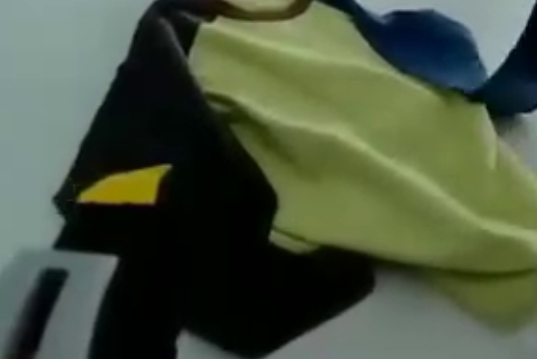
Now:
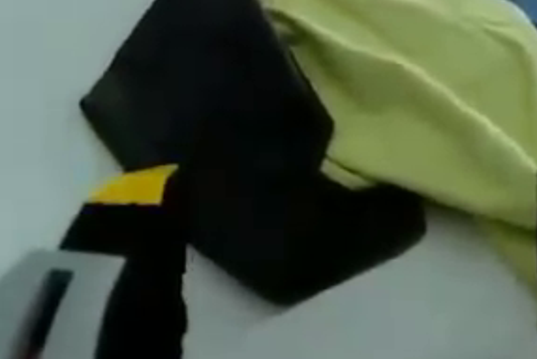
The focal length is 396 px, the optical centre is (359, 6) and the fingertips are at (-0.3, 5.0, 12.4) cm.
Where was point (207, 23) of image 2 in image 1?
[154, 111]
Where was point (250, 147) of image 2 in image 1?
[205, 223]
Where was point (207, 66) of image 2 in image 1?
[159, 153]
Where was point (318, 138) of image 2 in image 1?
[264, 210]
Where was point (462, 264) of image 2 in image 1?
[417, 310]
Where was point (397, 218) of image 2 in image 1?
[349, 273]
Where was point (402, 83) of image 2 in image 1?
[339, 152]
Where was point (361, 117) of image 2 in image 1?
[302, 187]
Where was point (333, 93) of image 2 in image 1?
[274, 166]
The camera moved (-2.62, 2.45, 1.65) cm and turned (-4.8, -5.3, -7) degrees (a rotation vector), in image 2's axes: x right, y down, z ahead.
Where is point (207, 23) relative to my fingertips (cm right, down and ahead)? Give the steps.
Same point in image 1: (154, 111)
Lens distortion: too large to triangulate
Depth by eye ≈ 23.0 cm
Right of the camera ≈ -9.3 cm
Down from the camera ≈ 1.0 cm
Offset = (right, down, depth) − fingertips = (-9.3, 1.0, 23.0) − (-0.3, 5.0, 12.4) = (-9.0, -4.0, 10.6) cm
Between the fingers? no
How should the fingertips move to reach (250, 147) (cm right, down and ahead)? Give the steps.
Same point in image 1: (205, 223)
Lens distortion: too large to triangulate
Depth by eye ≈ 17.6 cm
Right of the camera ≈ -5.2 cm
Down from the camera ≈ 6.7 cm
Offset = (right, down, depth) − fingertips = (-5.2, 6.7, 17.6) − (-0.3, 5.0, 12.4) = (-4.9, 1.7, 5.2) cm
Between the fingers? no
